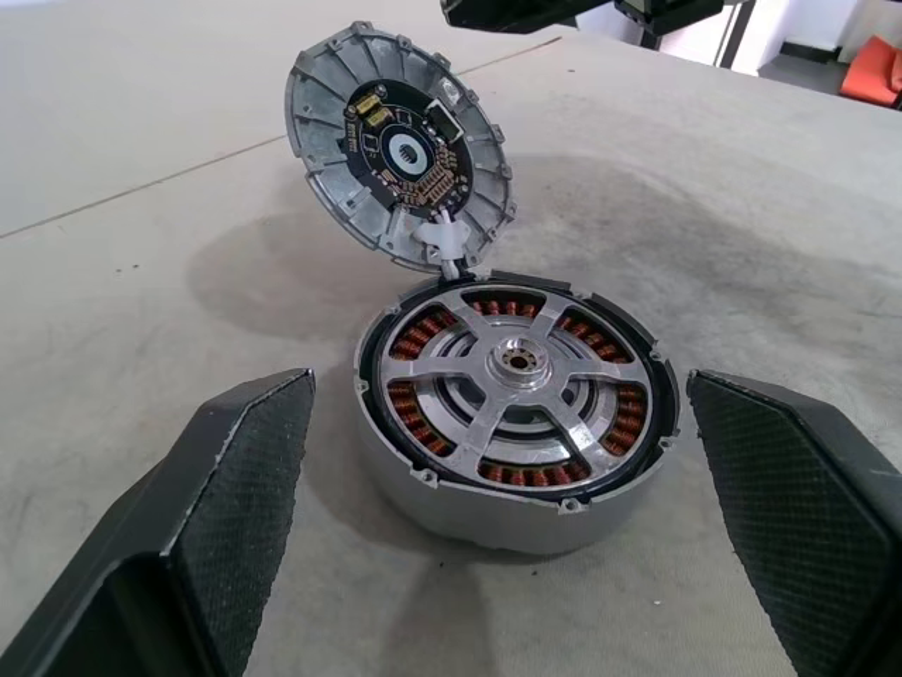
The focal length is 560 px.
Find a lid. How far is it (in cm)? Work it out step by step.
Position in the image: (399, 147)
Endpoints: (313, 46), (484, 251)
Size in pixels = √((484 − 313)² + (251 − 46)²) = 267 px
Actual size ≈ 8.9 cm
Depth = focal length × actual size / size in pixels = 560 × 8.9 / 267 = 18.7 cm
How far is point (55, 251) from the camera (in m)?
0.233
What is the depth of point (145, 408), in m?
0.177
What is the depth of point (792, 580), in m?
0.072
